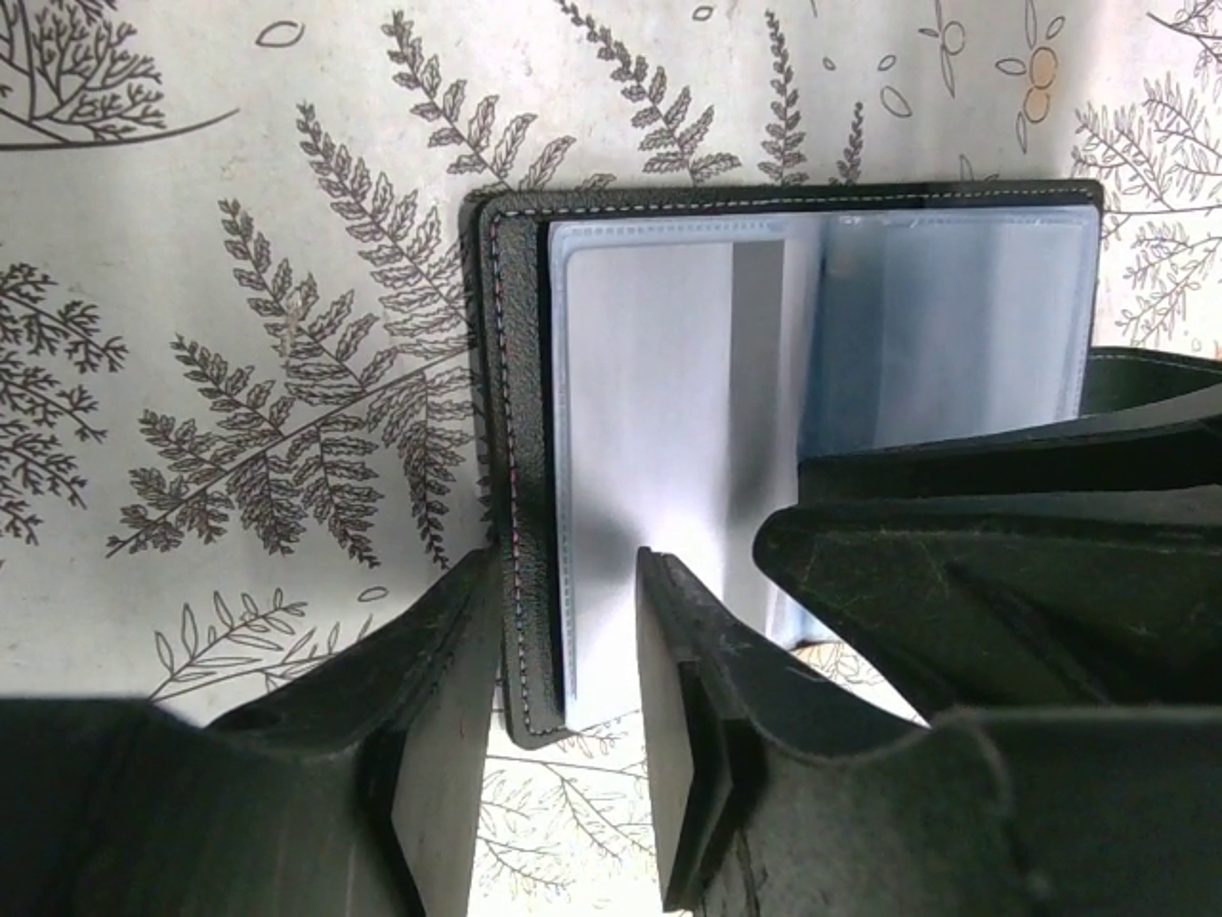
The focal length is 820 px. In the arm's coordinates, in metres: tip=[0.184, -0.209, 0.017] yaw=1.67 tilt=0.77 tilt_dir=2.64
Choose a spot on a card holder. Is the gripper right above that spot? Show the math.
Card holder: at (734, 333)
Going straight down, the gripper lands at: (566, 566)
Gap right in the image: about 0.035 m
Gap up in the image: about 0.041 m
Image right, in the arm's axes = (cos(yaw), sin(yaw)) = (cos(1.67), sin(1.67)) = (-0.099, 0.995)
Image up, in the arm's axes = (-sin(yaw), cos(yaw)) = (-0.995, -0.099)
Move = gap right * image right + gap up * image up = 0.035 * (-0.099, 0.995) + 0.041 * (-0.995, -0.099) = (-0.044, 0.031) m
New position = tip + move = (0.184, -0.209) + (-0.044, 0.031) = (0.140, -0.178) m
Length of the move = sqrt((-0.044)^2 + 0.031^2) = 0.054 m
Lined up (within 0.02 m)? 0.054 >= 0.02, so no
